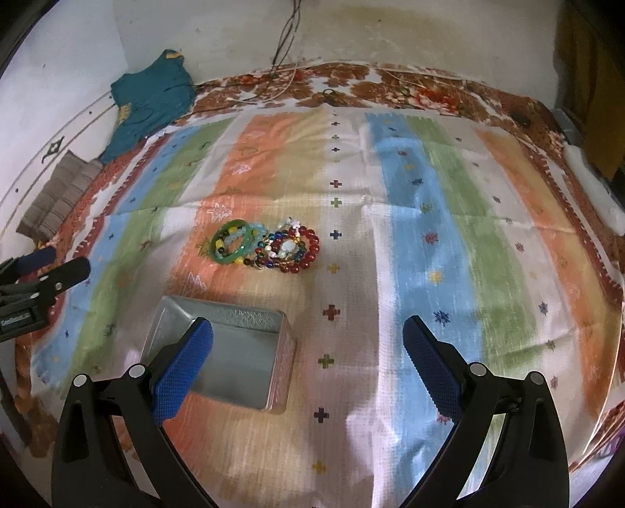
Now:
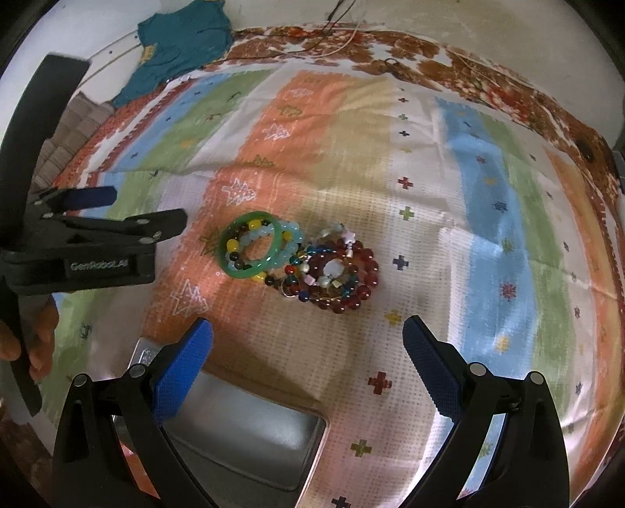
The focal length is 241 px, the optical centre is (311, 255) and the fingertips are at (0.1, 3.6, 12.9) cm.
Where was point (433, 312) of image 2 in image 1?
[363, 260]
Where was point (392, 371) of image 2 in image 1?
[339, 303]
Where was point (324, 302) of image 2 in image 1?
[283, 266]
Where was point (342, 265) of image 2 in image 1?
[294, 242]
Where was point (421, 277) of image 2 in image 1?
[351, 240]
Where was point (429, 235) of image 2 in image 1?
[354, 212]
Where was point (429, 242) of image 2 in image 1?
[355, 216]
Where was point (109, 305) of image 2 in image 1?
[130, 302]
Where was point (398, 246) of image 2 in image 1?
[332, 224]
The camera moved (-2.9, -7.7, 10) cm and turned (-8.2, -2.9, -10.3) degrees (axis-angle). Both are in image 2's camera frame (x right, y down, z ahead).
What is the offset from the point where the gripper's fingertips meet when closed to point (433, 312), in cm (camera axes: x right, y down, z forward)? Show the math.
Same point in image 1: (363, 260)
Lens distortion: too large to triangulate
Depth by eye ≈ 20.0 cm
Right of the camera ≈ 11.4 cm
Down from the camera ≈ 5.3 cm
Offset = (right, down, depth) - fingertips = (11.4, 5.3, 20.0) - (0.1, 3.6, 12.9) = (11.3, 1.7, 7.1) cm
Between the fingers? no
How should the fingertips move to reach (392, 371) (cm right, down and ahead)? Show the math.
Same point in image 1: (339, 303)
Lens distortion: too large to triangulate
Depth by eye ≈ 17.8 cm
Right of the camera ≈ 6.8 cm
Down from the camera ≈ 9.8 cm
Offset = (right, down, depth) - fingertips = (6.8, 9.8, 17.8) - (0.1, 3.6, 12.9) = (6.7, 6.2, 4.9) cm
Between the fingers? no
